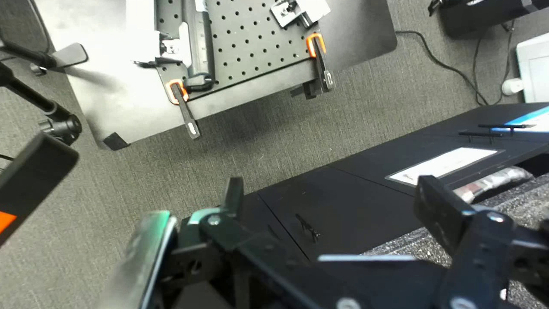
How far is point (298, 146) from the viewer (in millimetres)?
1447

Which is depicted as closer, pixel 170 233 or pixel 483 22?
pixel 170 233

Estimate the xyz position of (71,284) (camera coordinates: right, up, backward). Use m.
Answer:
(-0.818, -0.523, -1.277)

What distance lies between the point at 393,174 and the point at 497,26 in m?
1.208

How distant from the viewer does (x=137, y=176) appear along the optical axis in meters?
1.292

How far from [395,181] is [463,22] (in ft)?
3.202

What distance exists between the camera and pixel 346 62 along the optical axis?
2.093 feet

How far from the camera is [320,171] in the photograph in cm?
130.9

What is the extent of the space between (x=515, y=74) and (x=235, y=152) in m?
1.530

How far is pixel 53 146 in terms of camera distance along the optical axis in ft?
0.853

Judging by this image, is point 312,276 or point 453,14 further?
point 453,14

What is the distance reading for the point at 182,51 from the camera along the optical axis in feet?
1.802

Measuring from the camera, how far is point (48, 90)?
1.144m

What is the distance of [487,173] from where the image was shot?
0.834m

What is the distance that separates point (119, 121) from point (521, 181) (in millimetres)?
952

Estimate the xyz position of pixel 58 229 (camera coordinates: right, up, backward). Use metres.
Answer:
(-0.847, -0.294, -1.244)

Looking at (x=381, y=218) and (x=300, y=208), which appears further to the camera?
(x=300, y=208)

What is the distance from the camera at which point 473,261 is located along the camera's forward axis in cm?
8.8

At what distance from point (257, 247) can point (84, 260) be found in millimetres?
1460

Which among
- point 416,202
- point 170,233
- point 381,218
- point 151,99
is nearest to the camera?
point 170,233

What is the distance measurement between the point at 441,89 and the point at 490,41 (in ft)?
1.186

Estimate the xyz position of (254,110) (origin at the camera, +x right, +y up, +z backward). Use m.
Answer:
(-0.087, 0.191, -1.380)

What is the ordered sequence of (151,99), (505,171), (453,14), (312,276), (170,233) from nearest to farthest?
1. (312,276)
2. (170,233)
3. (151,99)
4. (505,171)
5. (453,14)
